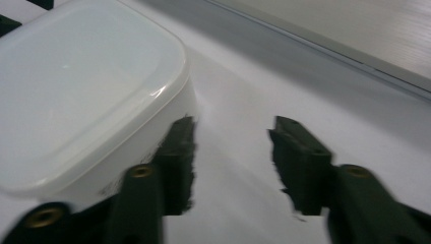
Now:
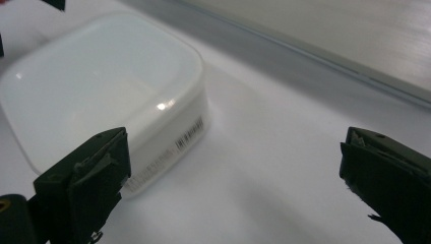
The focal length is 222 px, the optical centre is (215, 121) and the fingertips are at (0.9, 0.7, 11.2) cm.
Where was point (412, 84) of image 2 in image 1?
[420, 76]
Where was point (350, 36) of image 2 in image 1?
[354, 21]
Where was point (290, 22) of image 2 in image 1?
[289, 7]
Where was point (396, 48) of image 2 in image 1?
[405, 35]
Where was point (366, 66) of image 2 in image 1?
[371, 56]
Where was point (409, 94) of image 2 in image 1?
[416, 86]
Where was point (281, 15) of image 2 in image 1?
[279, 0]
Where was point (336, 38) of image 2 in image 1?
[340, 24]
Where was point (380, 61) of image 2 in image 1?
[386, 50]
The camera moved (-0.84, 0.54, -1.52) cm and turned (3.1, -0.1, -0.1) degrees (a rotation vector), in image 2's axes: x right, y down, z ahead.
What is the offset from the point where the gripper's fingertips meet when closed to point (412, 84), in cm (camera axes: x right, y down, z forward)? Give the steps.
Same point in image 1: (420, 76)
Lens distortion: small
Without the rotation = (420, 76) rotated by (-3.1, 0.1, 0.1) degrees = (419, 89)
Disparity in x = 419 - 412 = 7 px, too small to triangulate
Depth by eye ~ 17.0 cm
Right of the camera ~ 15.3 cm
Down from the camera ~ -2.9 cm
From the fingertips = (right, down, depth) - fingertips = (15.3, -2.9, 17.0) - (0.9, 0.7, 11.2) = (14.4, -3.6, 5.8) cm
Would the fingertips close on that exact spot? no
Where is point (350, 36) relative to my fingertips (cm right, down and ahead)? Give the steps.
Same point in image 1: (354, 21)
Lens distortion: small
Without the rotation = (354, 21) rotated by (-3.1, 0.1, 0.1) degrees = (352, 35)
Disparity in x = 352 - 350 = 2 px, too small to triangulate
Depth by eye ~ 20.7 cm
Right of the camera ~ 12.7 cm
Down from the camera ~ -8.1 cm
From the fingertips = (right, down, depth) - fingertips = (12.7, -8.1, 20.7) - (0.9, 0.7, 11.2) = (11.8, -8.8, 9.5) cm
Would the fingertips close on that exact spot? no
